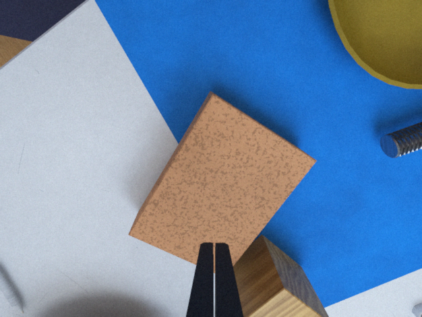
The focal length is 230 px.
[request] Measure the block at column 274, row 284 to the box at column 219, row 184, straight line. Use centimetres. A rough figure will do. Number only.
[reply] 9
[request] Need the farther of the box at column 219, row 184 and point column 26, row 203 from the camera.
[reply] point column 26, row 203
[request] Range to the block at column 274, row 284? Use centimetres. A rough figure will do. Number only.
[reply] 18
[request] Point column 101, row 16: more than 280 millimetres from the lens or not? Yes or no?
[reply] No
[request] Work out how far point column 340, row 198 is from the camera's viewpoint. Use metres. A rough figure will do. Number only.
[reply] 0.22
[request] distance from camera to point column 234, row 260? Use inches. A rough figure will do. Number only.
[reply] 8
